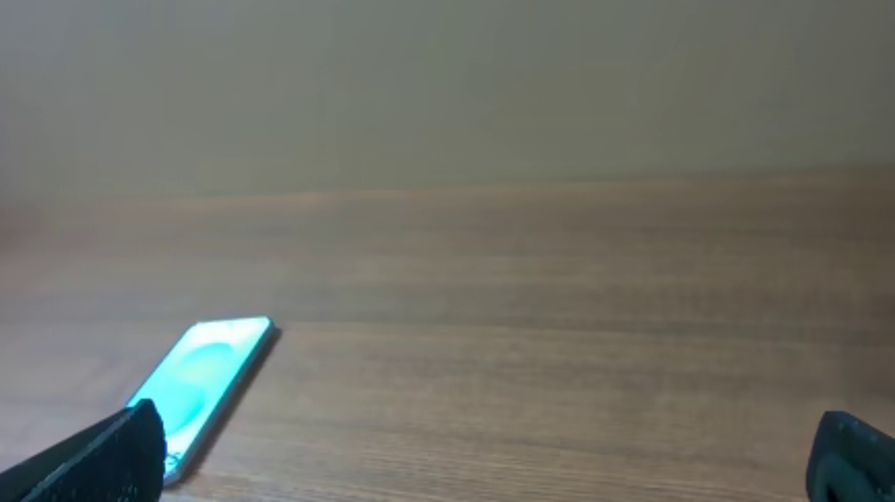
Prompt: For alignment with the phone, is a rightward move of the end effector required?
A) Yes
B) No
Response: B

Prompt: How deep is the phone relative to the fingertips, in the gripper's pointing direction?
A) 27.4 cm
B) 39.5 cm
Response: A

